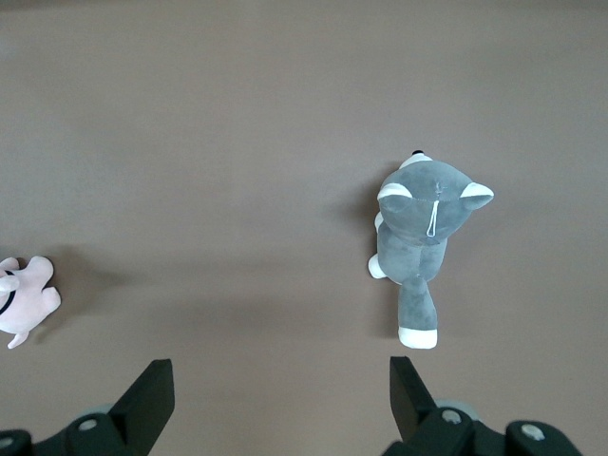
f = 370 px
> Which sits further from the lens, the point at (260, 187) or the husky at (423, 247)?
My answer is the point at (260, 187).
> Estimate how far from the lens the point at (55, 166) is. Give it in meters.
0.607 m from the camera.
> In this picture, how far from the camera is the point at (54, 29) (meters)?
0.594 m or so.
> What's the camera's distance to the puppy at (24, 299) (meters)?
Estimated at 0.553 m.
